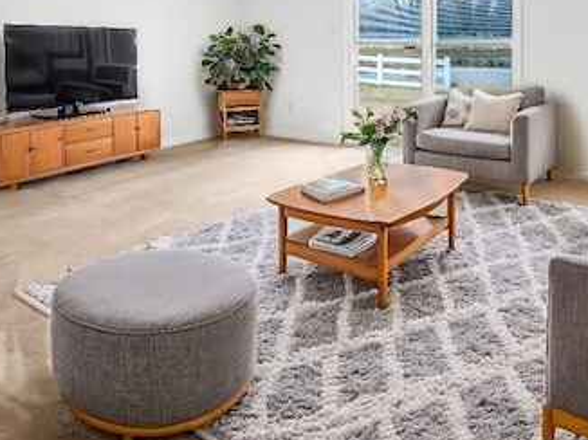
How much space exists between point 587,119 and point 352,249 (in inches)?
124

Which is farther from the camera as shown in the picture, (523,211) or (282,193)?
(523,211)

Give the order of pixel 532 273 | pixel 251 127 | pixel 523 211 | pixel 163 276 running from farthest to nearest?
pixel 251 127 → pixel 523 211 → pixel 532 273 → pixel 163 276

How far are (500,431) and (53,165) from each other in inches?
174

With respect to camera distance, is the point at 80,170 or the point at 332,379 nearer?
the point at 332,379

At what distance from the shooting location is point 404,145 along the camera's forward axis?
485cm

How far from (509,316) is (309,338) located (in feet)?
2.85

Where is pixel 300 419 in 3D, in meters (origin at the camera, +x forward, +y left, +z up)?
(2.05, -0.03, -0.62)

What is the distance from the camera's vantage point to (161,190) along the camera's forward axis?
5029mm

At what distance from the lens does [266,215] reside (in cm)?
422

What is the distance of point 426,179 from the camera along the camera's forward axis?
350cm

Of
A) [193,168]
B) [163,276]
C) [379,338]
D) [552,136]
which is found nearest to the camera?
[163,276]

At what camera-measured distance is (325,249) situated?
3009mm

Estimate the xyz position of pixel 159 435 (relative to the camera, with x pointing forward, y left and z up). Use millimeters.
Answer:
(1977, 392, -631)

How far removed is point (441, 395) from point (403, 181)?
1561 mm

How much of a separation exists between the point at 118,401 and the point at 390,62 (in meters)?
5.11

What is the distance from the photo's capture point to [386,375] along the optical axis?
89.8 inches

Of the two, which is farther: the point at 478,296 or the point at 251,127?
the point at 251,127

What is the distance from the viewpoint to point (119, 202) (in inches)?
185

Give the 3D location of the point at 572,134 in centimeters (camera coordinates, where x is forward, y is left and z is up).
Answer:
(511, -239, 73)

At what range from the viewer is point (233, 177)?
5.40 metres

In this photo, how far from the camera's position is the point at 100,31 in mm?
5627

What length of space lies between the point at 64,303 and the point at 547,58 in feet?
15.0
